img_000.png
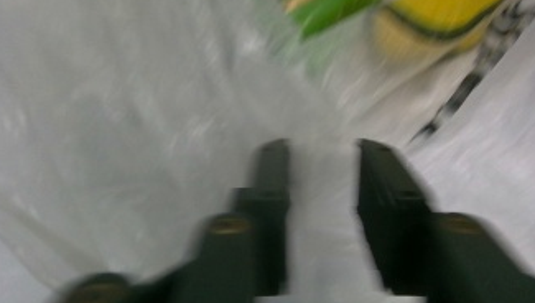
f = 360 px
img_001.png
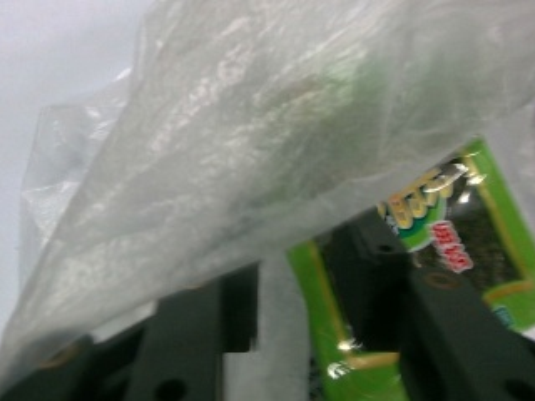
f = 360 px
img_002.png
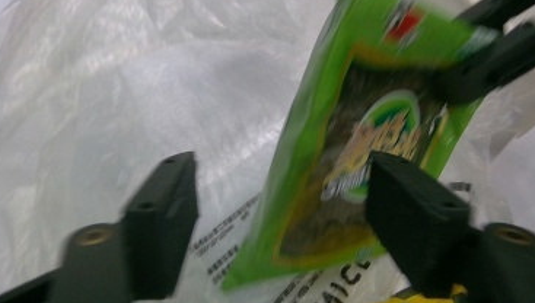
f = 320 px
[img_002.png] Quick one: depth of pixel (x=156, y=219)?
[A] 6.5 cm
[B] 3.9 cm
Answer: A
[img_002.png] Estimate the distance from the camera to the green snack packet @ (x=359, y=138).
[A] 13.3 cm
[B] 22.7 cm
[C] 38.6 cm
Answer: A
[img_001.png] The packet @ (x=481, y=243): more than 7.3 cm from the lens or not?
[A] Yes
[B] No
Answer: A
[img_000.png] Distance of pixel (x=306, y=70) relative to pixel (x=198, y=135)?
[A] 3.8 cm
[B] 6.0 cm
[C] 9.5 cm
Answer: B
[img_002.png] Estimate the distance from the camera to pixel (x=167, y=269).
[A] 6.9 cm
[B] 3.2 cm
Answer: A
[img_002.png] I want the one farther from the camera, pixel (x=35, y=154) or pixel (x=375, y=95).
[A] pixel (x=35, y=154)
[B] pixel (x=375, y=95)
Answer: A
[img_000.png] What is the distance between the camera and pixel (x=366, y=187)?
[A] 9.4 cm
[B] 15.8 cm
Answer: A
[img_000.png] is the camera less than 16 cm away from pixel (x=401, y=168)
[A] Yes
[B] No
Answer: A
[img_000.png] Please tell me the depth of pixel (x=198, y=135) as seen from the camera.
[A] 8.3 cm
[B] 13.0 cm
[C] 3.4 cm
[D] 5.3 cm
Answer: B
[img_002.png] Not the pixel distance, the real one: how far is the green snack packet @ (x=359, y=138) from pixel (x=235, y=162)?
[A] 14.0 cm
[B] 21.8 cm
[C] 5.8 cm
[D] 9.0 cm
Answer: D
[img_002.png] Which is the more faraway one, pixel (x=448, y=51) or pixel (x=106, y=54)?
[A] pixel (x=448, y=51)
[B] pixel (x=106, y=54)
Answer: B
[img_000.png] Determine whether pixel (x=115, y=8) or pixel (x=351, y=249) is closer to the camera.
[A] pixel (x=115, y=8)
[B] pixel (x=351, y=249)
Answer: A
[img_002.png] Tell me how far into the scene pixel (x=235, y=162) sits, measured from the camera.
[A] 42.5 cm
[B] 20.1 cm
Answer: B
